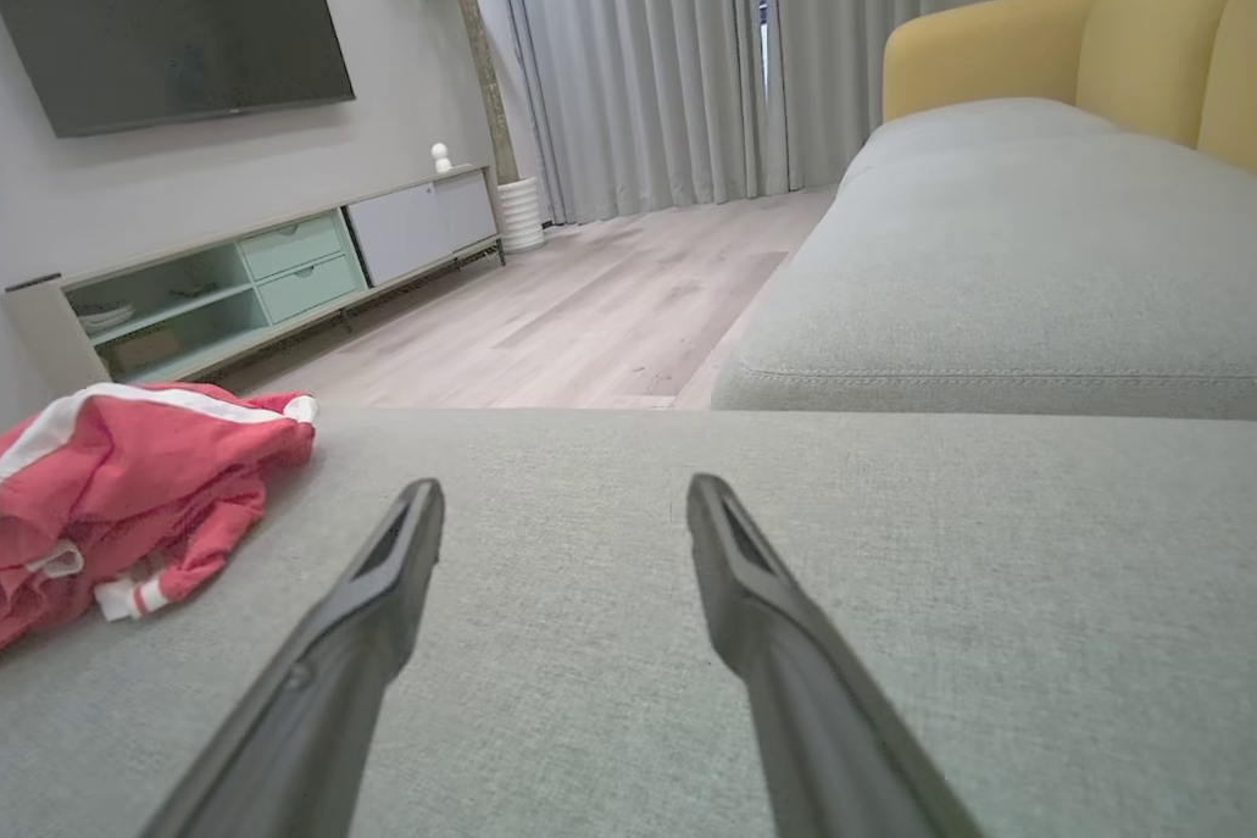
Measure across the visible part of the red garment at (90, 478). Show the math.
Physical size ≈ 12.0 cm
Opposite edges: (60, 399), (141, 614)
Size in the image = √((141 - 60)² + (614 - 399)²) = 230 px
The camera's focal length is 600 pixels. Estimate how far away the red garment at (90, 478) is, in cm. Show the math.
Distance from the camera = focal length × physical size / size in the image = 600 × 12.0 / 230 = 31.3 cm
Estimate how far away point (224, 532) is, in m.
0.334
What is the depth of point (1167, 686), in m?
0.157
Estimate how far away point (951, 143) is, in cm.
127.4
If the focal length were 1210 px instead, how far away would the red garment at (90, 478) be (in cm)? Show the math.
Distance from the camera = focal length × physical size / size in the image = 1210 × 12.0 / 230 = 63.1 cm
